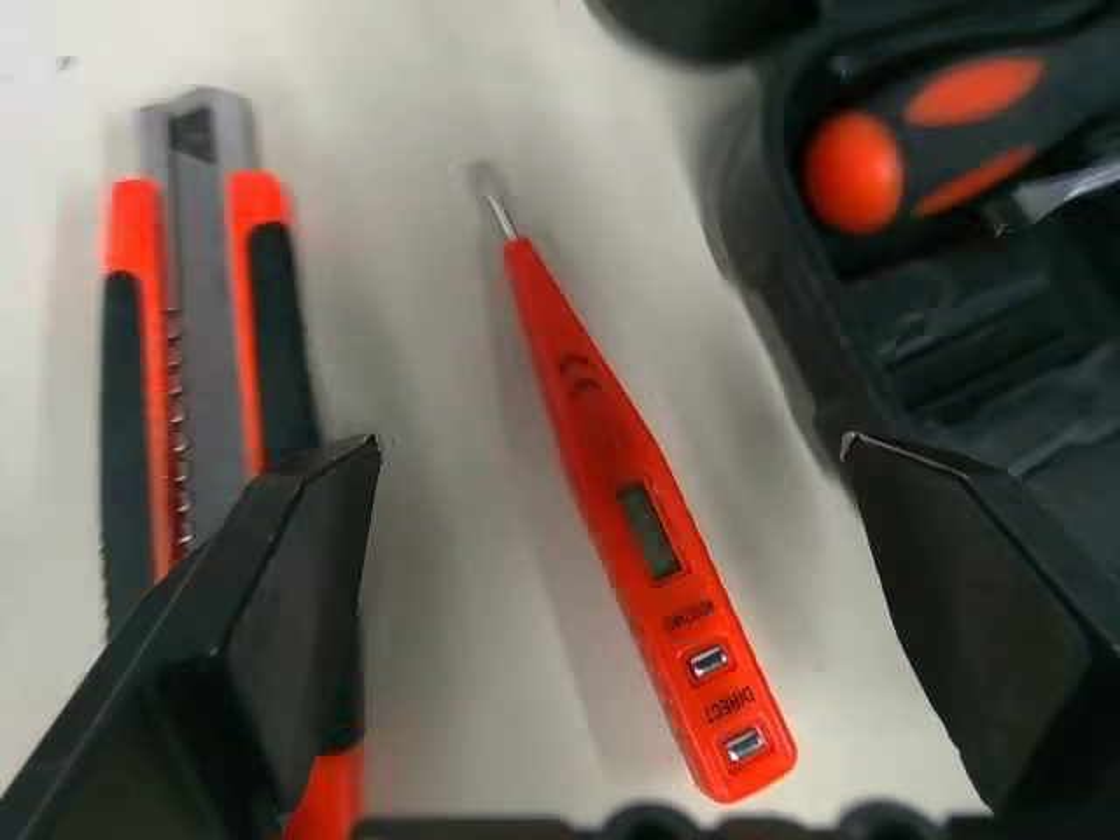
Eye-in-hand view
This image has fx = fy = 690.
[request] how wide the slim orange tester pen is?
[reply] 1.7 cm
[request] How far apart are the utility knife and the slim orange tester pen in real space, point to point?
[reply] 7.6 cm
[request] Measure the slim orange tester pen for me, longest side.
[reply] 11.4 cm
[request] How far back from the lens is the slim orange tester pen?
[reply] 11.7 cm
